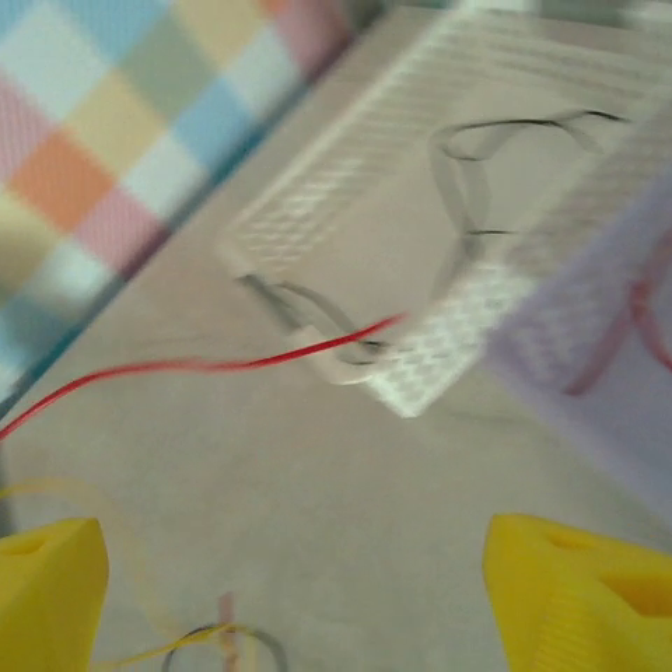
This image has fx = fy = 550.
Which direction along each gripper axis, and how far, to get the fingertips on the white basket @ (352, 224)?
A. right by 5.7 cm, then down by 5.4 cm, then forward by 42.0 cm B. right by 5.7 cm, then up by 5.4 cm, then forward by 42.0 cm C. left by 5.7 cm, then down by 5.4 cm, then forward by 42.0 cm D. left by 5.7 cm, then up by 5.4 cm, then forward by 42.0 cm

A. right by 5.7 cm, then down by 5.4 cm, then forward by 42.0 cm

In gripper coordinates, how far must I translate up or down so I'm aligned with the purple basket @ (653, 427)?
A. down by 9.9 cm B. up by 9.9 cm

A. down by 9.9 cm

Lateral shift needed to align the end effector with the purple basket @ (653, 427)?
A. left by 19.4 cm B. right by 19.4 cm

B. right by 19.4 cm

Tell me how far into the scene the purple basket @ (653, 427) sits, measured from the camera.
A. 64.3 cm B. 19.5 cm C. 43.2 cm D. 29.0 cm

D. 29.0 cm

